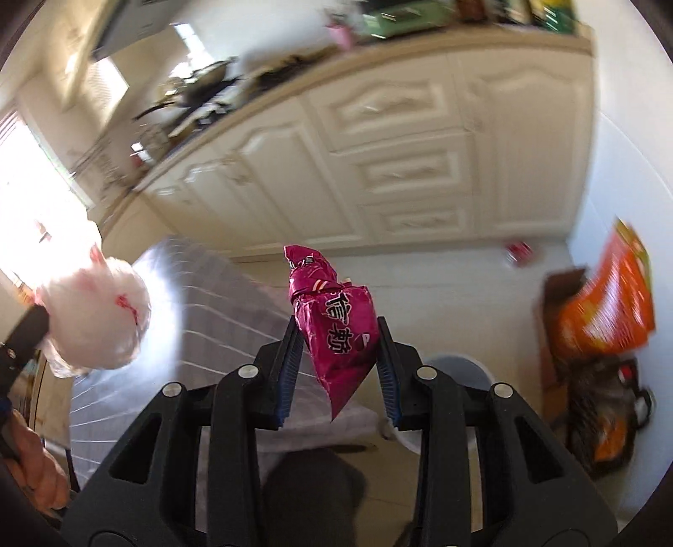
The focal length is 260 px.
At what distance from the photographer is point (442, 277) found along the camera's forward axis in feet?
3.111

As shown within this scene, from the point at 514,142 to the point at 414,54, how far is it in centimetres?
35.3

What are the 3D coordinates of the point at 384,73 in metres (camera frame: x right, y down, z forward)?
(0.113, -0.454, 0.503)

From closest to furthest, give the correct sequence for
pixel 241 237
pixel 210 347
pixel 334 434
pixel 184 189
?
pixel 210 347 < pixel 334 434 < pixel 184 189 < pixel 241 237

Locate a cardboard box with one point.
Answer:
(552, 370)

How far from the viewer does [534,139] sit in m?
0.497

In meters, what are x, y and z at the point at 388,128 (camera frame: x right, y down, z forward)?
(0.136, -0.359, 0.634)

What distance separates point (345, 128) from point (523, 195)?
1.940 ft

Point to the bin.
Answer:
(454, 370)

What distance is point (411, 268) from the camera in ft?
3.391

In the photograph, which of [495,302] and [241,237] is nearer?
[495,302]

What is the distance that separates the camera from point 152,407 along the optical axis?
2.10 inches

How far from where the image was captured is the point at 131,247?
113.7 centimetres

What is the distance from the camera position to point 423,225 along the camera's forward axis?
0.904m

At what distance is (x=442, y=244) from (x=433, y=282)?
0.175m

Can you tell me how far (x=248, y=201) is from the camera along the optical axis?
103.3 centimetres

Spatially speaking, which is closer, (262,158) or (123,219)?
(262,158)

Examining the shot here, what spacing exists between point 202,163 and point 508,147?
1.074 metres

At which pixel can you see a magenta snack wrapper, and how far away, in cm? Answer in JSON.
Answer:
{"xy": [337, 324], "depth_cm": 10.3}

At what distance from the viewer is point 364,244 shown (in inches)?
42.64
